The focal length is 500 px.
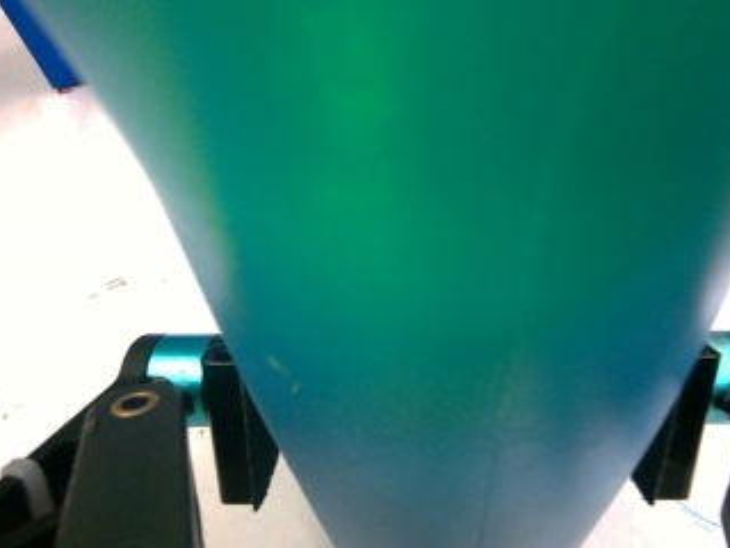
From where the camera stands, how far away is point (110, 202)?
0.250 m

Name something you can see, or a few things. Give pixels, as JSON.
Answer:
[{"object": "bottle", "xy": [448, 229]}]

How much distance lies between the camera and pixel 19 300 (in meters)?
0.214

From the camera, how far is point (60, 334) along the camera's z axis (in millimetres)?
200

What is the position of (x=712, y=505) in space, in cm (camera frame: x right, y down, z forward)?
(9.9, 6.6, 13.6)

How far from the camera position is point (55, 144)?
288 mm

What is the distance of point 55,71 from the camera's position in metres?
0.318

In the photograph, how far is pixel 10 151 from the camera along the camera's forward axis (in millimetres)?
288

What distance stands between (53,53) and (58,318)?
19.8cm

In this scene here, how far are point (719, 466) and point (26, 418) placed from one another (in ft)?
0.733

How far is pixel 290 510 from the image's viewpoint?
148 millimetres

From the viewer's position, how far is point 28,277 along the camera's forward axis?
222mm

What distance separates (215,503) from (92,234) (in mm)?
149

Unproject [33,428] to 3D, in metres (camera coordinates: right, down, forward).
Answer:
(-0.115, 0.053, 0.175)
